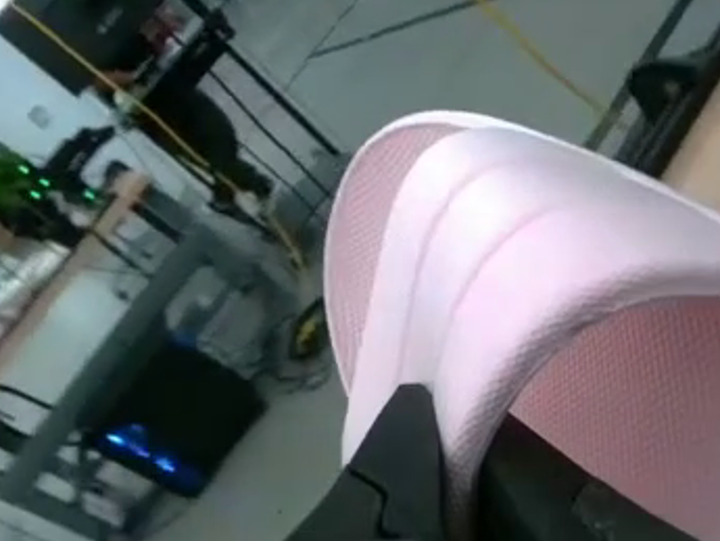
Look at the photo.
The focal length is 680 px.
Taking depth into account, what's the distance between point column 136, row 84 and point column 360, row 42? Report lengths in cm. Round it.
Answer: Straight line: 209 cm.
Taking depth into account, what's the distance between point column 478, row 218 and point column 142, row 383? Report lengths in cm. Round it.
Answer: Straight line: 243 cm.
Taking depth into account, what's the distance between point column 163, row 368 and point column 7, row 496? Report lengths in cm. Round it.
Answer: Straight line: 72 cm.
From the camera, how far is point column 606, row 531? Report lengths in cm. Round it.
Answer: I'd say 6 cm.
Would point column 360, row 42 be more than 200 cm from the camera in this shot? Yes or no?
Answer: Yes.
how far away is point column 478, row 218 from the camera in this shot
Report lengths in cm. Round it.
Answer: Somewhere near 11 cm.
